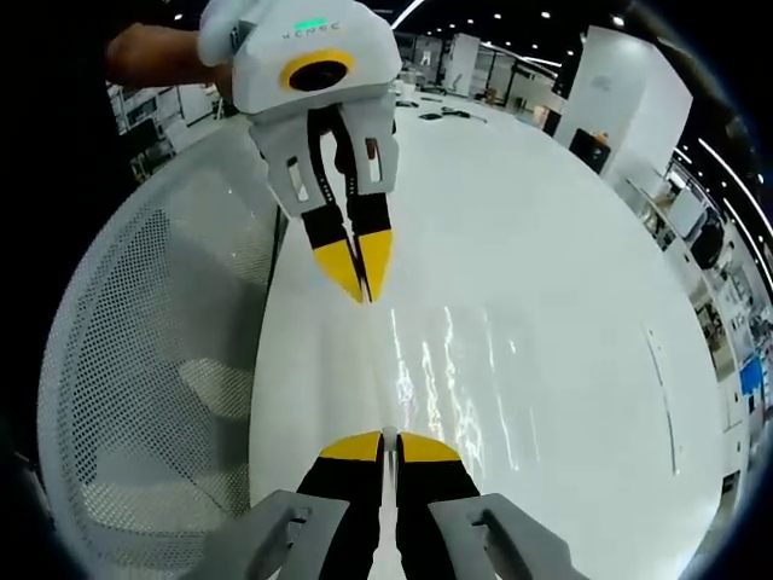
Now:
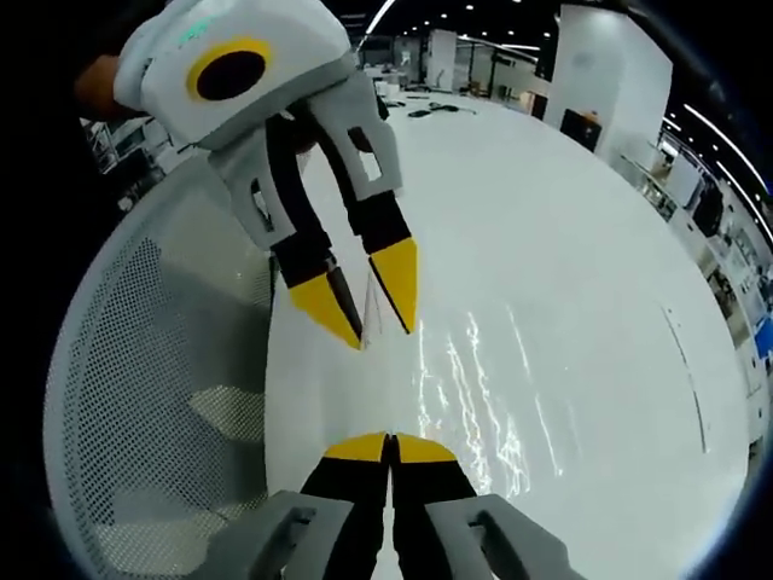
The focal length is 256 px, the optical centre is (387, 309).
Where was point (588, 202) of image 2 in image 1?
[582, 222]
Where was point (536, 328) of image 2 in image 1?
[508, 331]
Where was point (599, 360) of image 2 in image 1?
[567, 370]
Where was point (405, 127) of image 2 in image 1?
[414, 129]
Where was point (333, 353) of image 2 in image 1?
[317, 330]
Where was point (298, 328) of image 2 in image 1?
[288, 304]
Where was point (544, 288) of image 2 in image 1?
[521, 295]
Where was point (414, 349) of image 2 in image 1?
[390, 335]
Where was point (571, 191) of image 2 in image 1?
[567, 209]
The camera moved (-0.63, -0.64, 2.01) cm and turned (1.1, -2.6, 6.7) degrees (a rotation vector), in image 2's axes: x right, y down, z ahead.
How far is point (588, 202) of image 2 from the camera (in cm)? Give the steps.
Match in image 1: (582, 222)
Lens distortion: too large to triangulate
Depth by eye ~ 39.1 cm
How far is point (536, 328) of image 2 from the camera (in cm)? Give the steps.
Match in image 1: (508, 331)
Lens distortion: too large to triangulate
Depth by eye ~ 21.8 cm
